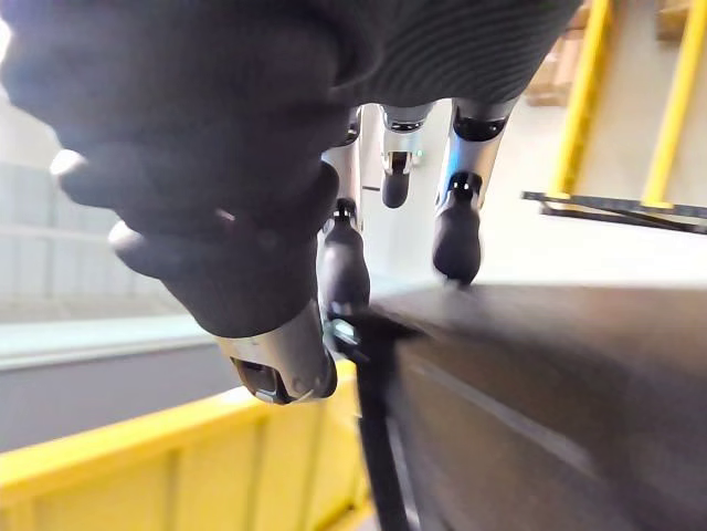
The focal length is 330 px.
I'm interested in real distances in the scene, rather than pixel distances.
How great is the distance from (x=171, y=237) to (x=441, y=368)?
0.070 meters

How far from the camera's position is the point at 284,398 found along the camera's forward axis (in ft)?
0.298

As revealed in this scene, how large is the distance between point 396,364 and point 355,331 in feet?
0.062

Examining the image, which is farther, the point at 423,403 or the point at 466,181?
the point at 466,181

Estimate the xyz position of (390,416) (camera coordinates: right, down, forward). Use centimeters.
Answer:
(1.4, 4.2, 10.2)

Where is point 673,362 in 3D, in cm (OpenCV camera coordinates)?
(8.0, 2.1, 8.1)

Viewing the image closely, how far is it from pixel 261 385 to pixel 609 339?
0.314 feet

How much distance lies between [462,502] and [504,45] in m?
0.106

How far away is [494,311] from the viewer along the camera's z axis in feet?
0.363

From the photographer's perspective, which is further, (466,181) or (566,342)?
(466,181)

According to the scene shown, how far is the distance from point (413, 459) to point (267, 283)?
7.0 centimetres

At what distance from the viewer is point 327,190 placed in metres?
0.062

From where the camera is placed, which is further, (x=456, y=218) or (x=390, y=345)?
(x=456, y=218)

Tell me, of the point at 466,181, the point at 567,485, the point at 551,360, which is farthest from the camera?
the point at 466,181

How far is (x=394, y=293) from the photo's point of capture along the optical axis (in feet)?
0.437

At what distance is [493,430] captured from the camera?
0.257 ft

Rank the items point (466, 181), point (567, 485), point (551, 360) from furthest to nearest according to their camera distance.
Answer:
point (466, 181), point (551, 360), point (567, 485)

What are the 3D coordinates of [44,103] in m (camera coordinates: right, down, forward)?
(-0.037, -0.021, 0.041)

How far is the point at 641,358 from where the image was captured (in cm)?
8.5

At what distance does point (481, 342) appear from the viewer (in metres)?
0.097

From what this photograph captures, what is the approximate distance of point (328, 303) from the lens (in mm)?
119

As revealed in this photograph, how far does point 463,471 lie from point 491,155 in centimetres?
10.7

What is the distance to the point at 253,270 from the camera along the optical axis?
6.2cm
